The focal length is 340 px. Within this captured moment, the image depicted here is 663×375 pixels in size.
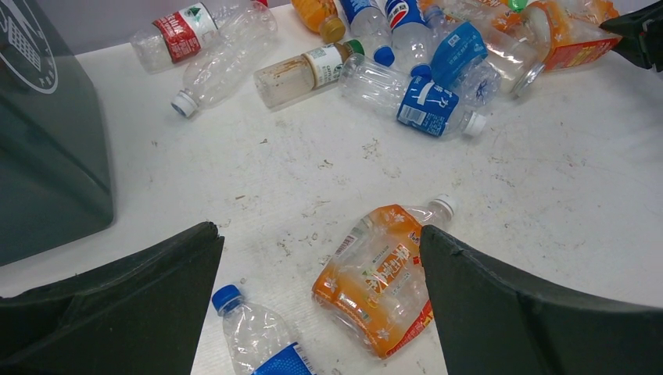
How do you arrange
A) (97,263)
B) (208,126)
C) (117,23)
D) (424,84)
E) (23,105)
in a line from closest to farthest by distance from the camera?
(23,105)
(97,263)
(424,84)
(208,126)
(117,23)

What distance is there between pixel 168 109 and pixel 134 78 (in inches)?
3.62

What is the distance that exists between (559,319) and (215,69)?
1.743 ft

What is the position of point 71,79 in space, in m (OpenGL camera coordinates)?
(-0.310, 0.135, -0.402)

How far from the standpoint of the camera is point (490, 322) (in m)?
0.082

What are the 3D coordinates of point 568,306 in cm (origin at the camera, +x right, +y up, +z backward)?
(4.3, -2.1, -6.1)

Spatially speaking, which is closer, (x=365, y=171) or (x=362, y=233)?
(x=362, y=233)

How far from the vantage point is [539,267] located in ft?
1.344

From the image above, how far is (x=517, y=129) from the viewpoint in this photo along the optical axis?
505mm

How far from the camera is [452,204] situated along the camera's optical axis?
0.393 meters

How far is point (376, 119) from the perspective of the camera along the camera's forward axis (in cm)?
50.7

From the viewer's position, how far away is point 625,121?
1.695ft

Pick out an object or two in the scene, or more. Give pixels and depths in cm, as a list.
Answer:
- blue-capped bottle [254, 336]: 33.6 cm
- squashed orange bottle [379, 281]: 33.8 cm

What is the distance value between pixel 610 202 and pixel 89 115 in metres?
0.695

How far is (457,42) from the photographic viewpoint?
0.496 m

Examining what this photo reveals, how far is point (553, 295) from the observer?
0.071 meters

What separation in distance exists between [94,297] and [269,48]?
56.2cm

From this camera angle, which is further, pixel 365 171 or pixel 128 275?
pixel 365 171
